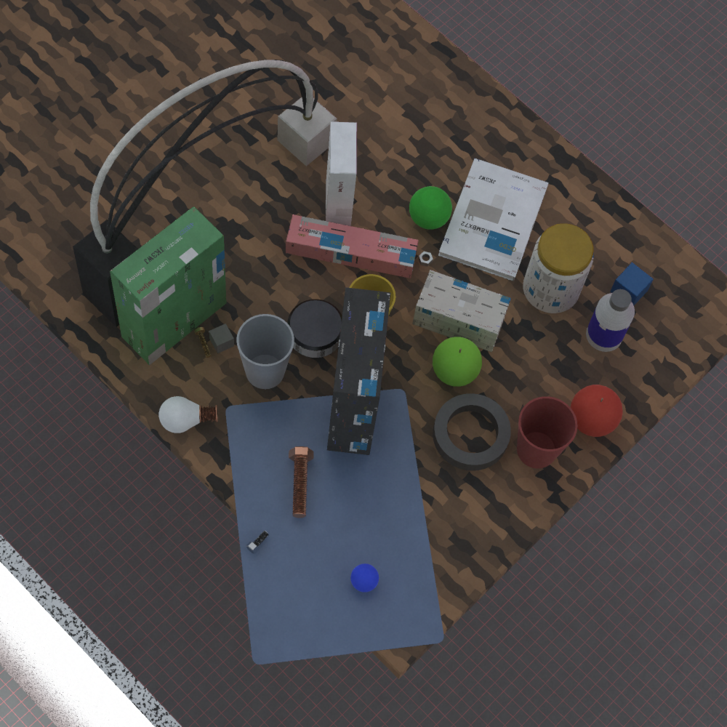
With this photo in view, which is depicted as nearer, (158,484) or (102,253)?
(102,253)

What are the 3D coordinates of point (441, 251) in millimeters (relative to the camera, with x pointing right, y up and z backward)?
(121, 172, -2484)

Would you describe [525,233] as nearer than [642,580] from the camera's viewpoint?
Yes

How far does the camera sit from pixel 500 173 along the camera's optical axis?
2548 mm

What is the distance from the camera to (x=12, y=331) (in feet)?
10.76

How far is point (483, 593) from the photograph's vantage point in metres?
2.29

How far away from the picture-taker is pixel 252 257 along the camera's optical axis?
2475 mm

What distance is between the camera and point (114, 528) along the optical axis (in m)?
3.12

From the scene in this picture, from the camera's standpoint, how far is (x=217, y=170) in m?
2.54

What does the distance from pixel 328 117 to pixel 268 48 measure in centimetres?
21.5

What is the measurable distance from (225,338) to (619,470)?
114.0cm

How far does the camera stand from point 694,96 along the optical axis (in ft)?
11.87

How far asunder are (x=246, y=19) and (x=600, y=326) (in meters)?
0.80

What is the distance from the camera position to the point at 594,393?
2340 millimetres

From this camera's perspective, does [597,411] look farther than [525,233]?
No

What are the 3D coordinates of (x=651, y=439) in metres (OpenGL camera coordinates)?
(0.584, -0.154, -3.265)

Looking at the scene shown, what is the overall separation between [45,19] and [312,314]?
0.70 meters
